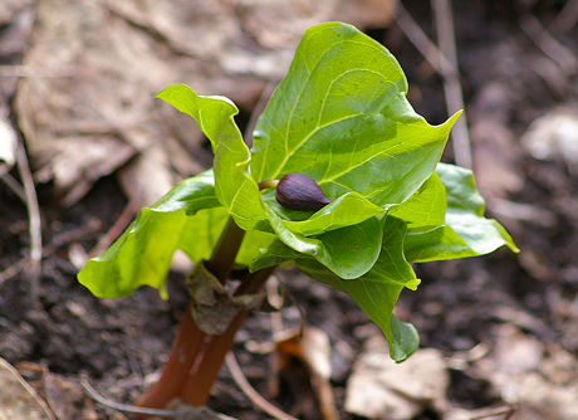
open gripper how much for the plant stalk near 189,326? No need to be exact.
1 centimetre
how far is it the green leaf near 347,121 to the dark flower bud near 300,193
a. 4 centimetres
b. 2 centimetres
a.
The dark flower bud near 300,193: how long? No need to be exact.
2 centimetres
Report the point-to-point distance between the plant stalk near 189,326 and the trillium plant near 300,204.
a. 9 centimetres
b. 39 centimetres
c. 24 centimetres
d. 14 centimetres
a.
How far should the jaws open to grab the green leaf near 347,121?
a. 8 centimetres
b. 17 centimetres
a.
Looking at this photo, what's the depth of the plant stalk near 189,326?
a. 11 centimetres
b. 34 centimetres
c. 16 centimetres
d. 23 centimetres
b.
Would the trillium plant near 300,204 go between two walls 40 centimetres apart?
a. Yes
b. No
a.
